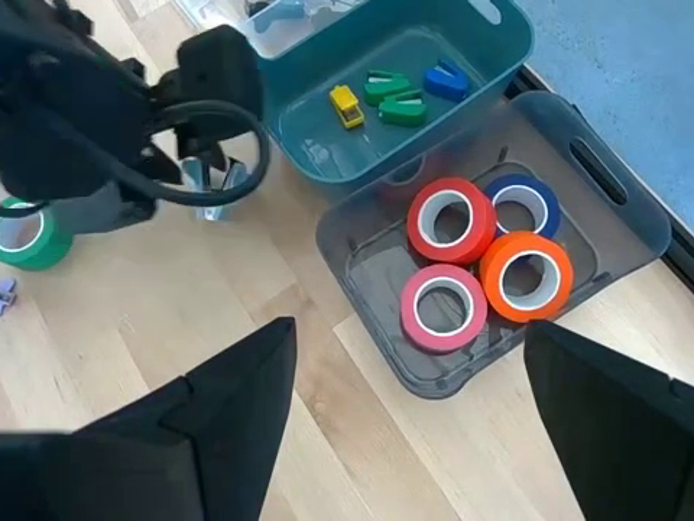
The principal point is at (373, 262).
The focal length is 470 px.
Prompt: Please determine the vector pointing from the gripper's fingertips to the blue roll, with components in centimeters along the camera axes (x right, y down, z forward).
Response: (10.0, -7.2, 25.3)

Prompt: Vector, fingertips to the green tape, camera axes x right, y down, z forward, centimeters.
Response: (-29.6, -3.0, 27.1)

